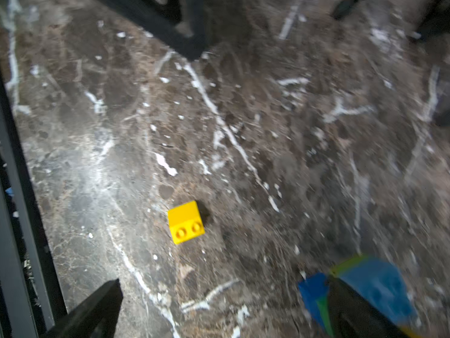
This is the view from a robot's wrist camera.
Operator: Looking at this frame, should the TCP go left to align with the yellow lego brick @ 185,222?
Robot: yes
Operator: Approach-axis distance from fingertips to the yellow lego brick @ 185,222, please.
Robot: ~10 cm
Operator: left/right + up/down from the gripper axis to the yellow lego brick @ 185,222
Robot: left 4 cm, then down 5 cm
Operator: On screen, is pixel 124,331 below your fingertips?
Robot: yes
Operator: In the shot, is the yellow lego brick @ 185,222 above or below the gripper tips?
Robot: above
